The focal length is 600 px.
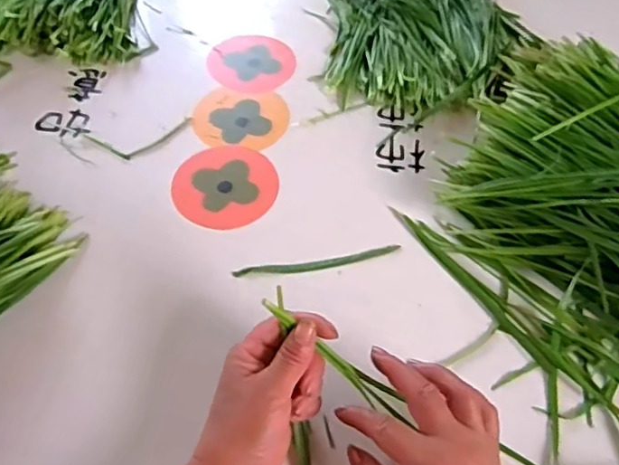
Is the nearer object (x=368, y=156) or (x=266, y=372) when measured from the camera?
(x=266, y=372)

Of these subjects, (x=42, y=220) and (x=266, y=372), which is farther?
(x=42, y=220)

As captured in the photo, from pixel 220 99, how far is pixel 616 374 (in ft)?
1.454

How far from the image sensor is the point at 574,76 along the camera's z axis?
0.546 m

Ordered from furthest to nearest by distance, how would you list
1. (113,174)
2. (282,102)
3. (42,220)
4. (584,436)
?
(282,102) → (113,174) → (42,220) → (584,436)

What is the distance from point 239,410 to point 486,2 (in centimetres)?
57.8

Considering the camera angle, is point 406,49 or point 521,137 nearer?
point 521,137

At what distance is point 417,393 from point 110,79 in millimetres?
466

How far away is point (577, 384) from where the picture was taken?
0.441 metres

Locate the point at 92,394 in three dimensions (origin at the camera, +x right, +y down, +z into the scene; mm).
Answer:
(-155, 117, 426)

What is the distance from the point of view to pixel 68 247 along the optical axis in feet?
1.602

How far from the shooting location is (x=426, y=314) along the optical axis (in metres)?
0.480

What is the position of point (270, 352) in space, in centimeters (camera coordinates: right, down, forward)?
(-2.5, 7.7, 38.0)

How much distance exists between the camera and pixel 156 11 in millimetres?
706

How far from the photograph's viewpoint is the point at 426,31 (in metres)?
0.674

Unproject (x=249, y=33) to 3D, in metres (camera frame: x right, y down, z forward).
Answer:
(-0.068, -0.227, 0.699)

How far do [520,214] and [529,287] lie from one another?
60mm

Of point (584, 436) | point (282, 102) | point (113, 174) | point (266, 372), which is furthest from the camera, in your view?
point (282, 102)

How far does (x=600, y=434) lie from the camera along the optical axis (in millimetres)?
418

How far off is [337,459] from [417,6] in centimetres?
52.4

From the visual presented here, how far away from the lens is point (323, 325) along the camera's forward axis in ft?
1.226

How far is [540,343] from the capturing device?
0.458 meters

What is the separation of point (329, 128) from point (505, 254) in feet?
0.713
